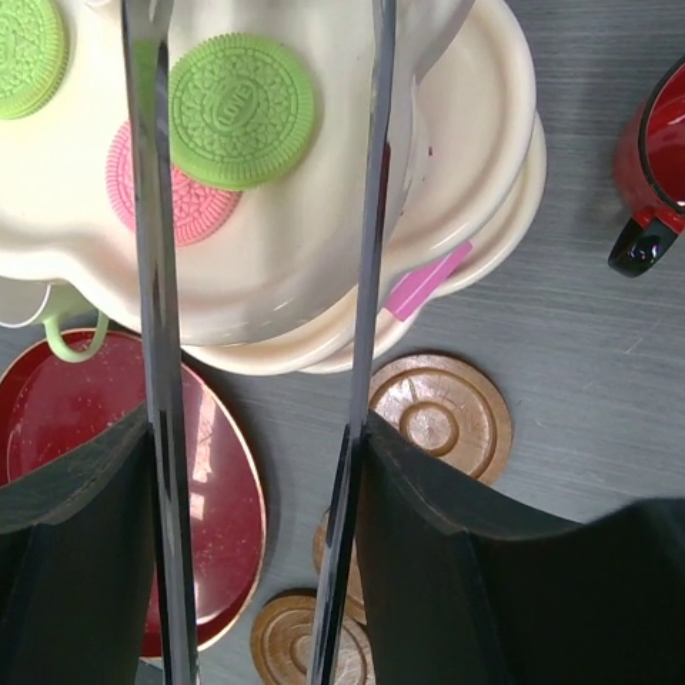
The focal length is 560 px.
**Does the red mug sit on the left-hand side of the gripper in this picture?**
no

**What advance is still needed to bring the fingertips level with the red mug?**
about 21.3 centimeters

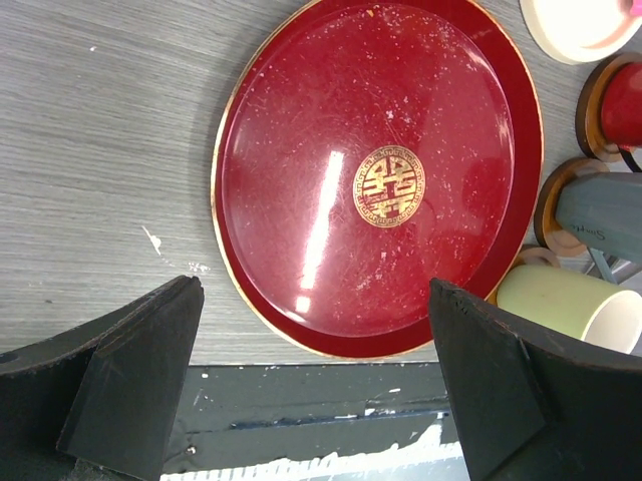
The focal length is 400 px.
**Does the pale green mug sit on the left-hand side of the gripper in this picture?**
no

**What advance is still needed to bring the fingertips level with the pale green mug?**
about 8.5 centimeters

